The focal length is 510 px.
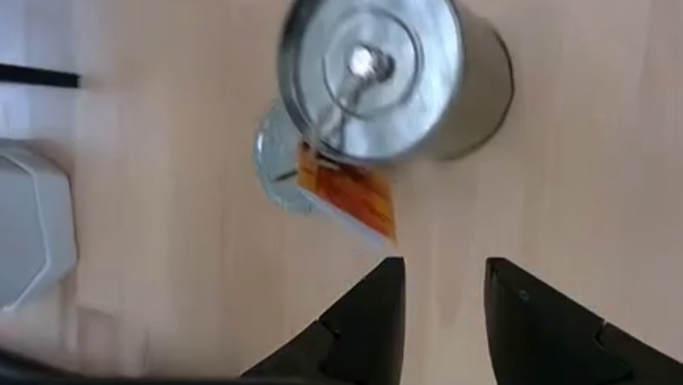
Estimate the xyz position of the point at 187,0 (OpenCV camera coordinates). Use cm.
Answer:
(-9.7, -12.2, 33.5)

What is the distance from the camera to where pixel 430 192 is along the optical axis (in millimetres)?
270

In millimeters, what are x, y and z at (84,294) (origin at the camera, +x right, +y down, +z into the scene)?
(-194, 78, 408)

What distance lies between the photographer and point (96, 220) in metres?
0.393

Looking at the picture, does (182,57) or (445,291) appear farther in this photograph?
(182,57)

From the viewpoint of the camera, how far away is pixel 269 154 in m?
0.273

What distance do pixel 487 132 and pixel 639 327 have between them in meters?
0.118

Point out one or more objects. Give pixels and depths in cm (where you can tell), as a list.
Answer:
- silver tin (371, 57): 18.3 cm
- orange label (349, 198)

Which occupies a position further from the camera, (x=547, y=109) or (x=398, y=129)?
(x=547, y=109)

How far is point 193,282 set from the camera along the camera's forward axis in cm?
35.5

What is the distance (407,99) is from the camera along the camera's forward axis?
179mm

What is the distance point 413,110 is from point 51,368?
402 mm

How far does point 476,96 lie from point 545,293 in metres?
0.131

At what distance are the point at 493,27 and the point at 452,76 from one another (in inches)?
3.62

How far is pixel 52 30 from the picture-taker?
1.304 ft

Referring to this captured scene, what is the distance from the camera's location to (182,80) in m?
0.343

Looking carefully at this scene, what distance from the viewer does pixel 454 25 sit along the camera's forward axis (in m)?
0.169

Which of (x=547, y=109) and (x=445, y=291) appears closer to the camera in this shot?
(x=547, y=109)
